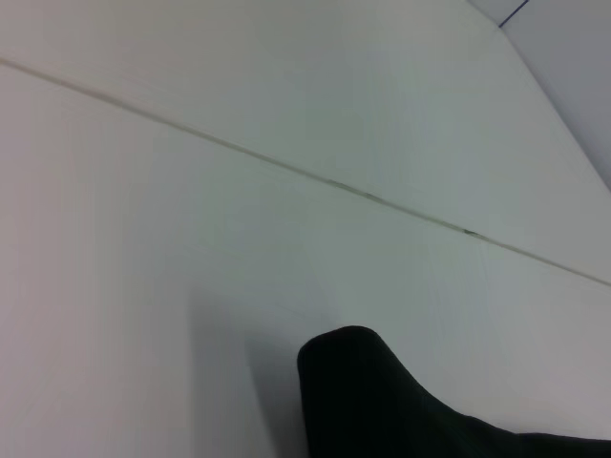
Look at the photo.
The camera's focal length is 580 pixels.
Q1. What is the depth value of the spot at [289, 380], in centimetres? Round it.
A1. Depth: 24 centimetres.

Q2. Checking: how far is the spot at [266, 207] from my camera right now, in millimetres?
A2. Roughly 295 millimetres from the viewpoint.

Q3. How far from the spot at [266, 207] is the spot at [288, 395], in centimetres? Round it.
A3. 10 centimetres

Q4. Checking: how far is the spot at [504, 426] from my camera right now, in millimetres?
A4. That's 316 millimetres.

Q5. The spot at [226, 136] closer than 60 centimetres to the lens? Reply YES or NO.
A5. YES

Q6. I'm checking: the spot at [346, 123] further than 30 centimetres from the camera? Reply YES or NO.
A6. YES

